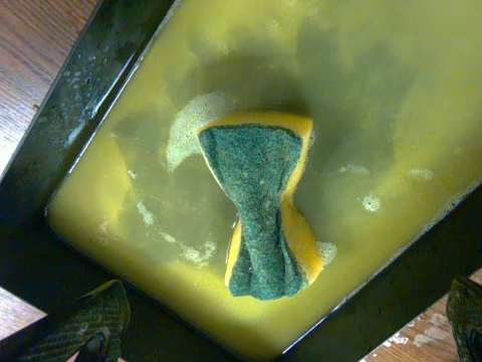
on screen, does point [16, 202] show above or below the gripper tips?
above
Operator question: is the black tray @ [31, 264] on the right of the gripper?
no
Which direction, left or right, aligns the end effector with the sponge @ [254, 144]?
left
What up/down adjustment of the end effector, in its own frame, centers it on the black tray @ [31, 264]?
down by 1.7 inches
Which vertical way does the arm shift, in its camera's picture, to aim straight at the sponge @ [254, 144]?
up
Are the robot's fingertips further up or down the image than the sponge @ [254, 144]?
down
